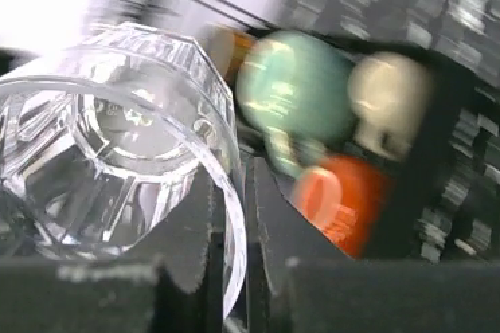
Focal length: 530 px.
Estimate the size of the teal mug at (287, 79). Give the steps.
Physical size ≈ 13.5 cm
Opposite edges: (260, 42), (335, 145)
Size in the image = √((335 - 260)² + (145 - 42)²) = 127 px
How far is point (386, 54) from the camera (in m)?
0.44
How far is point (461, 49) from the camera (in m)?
0.47
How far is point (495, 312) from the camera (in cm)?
3.2
